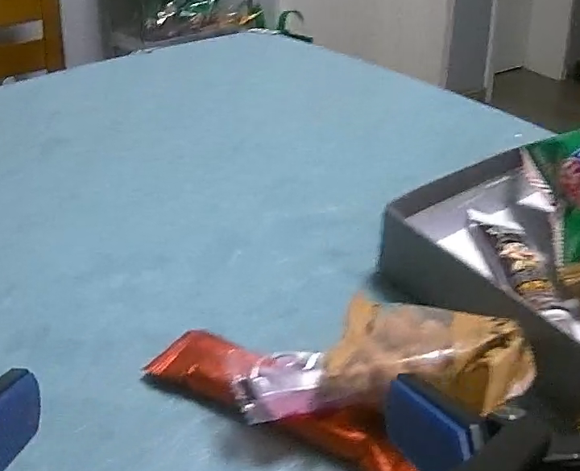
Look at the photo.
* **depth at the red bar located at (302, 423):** 22.5 centimeters.
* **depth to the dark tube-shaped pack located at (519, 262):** 29.9 centimeters.
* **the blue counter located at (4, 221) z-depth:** 35.7 centimeters.
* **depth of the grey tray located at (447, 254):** 27.4 centimeters.
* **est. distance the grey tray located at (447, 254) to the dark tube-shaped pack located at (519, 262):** 5.3 centimeters.
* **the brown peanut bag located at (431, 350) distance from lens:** 21.0 centimeters.
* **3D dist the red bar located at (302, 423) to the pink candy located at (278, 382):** 1.9 centimeters.
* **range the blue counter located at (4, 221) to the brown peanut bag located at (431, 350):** 27.6 centimeters.
